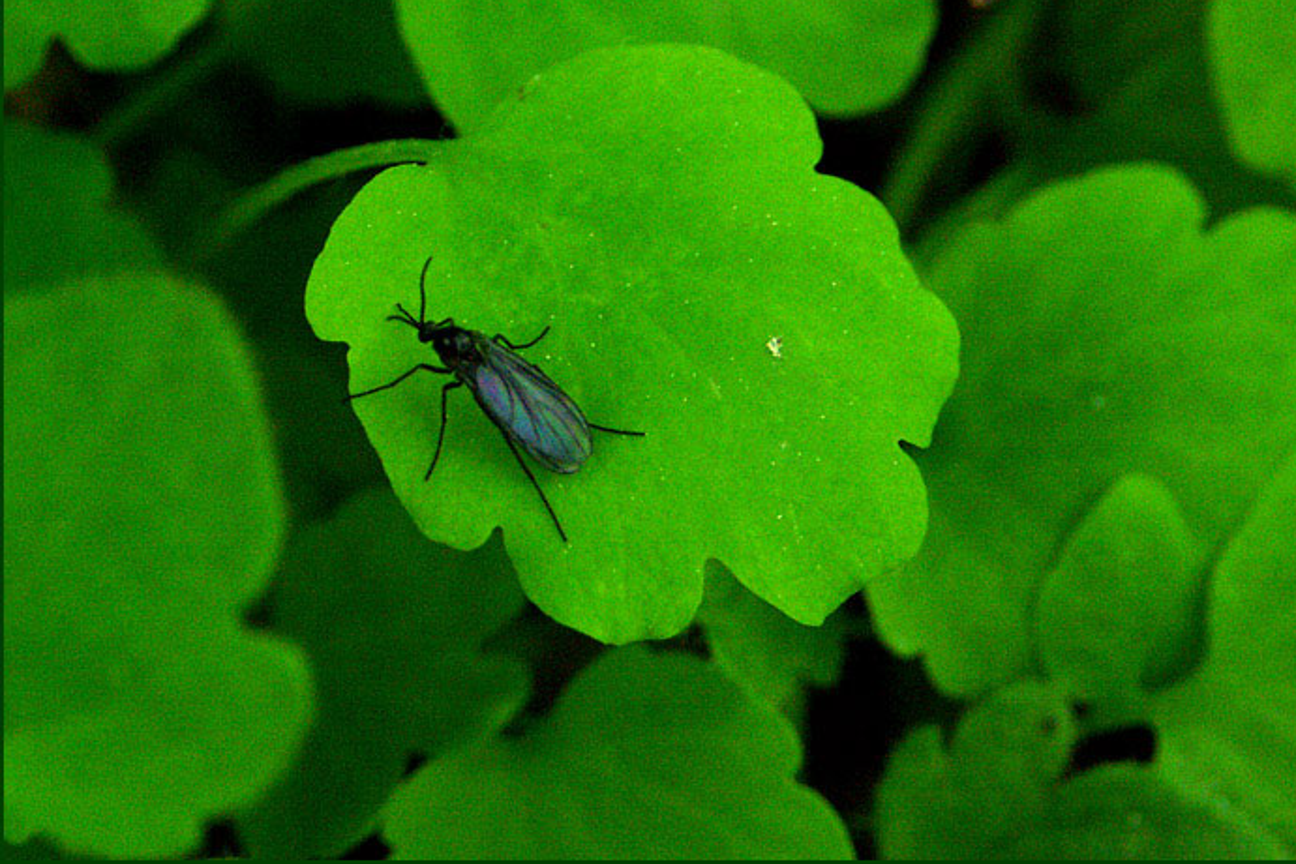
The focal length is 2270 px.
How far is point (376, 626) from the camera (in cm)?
9.6
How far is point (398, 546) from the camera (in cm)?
9.5
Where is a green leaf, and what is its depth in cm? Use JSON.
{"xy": [651, 340], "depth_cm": 7.4}
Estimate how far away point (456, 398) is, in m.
0.073
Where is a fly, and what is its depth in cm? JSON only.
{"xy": [505, 396], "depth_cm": 7.1}
